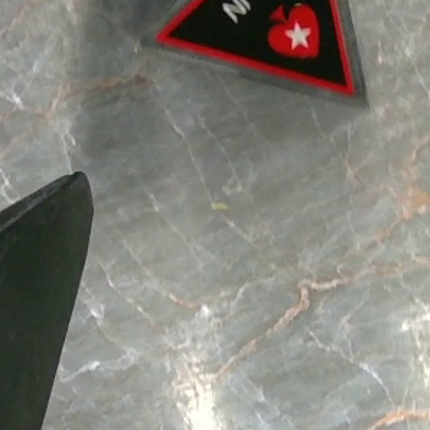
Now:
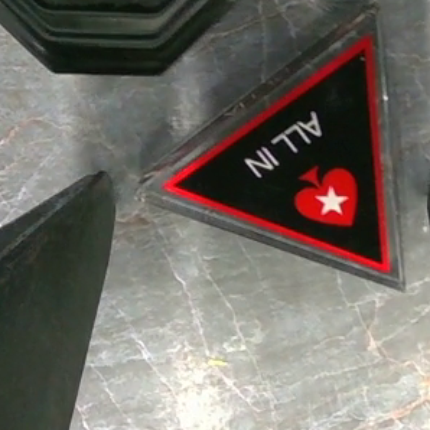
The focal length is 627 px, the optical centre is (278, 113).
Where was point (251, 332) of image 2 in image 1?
[245, 172]
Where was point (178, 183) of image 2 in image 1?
[169, 34]
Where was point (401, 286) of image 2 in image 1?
[365, 106]
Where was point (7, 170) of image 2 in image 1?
[21, 47]
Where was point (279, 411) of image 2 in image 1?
[278, 247]
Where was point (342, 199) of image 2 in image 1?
[307, 32]
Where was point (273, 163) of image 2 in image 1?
[246, 7]
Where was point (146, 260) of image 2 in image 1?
[148, 116]
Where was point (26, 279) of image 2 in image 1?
on the gripper
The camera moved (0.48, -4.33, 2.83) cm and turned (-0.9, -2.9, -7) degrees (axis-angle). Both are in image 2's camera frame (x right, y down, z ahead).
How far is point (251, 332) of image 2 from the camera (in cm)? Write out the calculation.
In image 1: (245, 172)
Lens distortion: small
Without the rotation = (245, 172) rotated by (0.9, 2.9, 7) degrees = (270, 159)
Shift in y = 159 - 332 = -173 px
Pixels from centre = 159 - 113 = 46 px
Depth = (focal length * move down - pixels from centre * move ahead) / shift = (627 * (-4.33) - 46 * 2.83) / (-173) = (-2714.91 - 130.18) / (-173) = -2845.09 / (-173) = 16.4 cm
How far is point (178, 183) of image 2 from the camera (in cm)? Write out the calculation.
In image 1: (169, 34)
Lens distortion: small
Without the rotation = (169, 34) rotated by (0.9, 2.9, 7) degrees = (212, 14)
Shift in y = 14 - 183 = -169 px
Pixels from centre = 14 - 113 = -99 px
Depth = (focal length * move down - pixels from centre * move ahead) / shift = (627 * (-4.33) - (-99) * 2.83) / (-169) = (-2714.91 - (-280.17)) / (-169) = -2434.74 / (-169) = 14.4 cm
